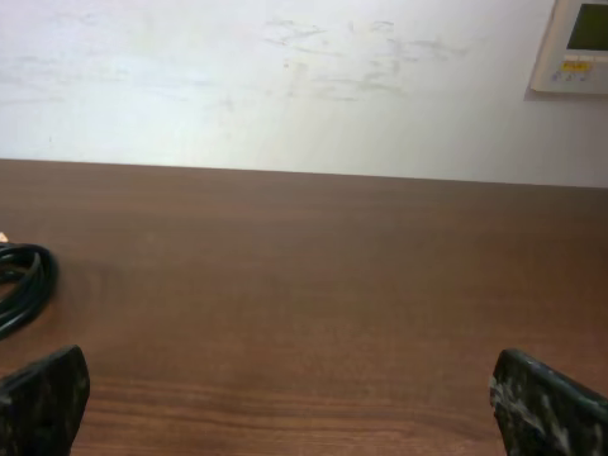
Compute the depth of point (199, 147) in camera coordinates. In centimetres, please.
Approximately 60.8 cm.

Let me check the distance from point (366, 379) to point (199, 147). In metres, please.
Approximately 0.431 m.

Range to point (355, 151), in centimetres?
Approximately 62.0 cm.

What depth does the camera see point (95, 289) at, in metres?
Approximately 0.370 m.

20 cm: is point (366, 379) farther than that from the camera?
Yep.

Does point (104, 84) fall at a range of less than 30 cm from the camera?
Nope.

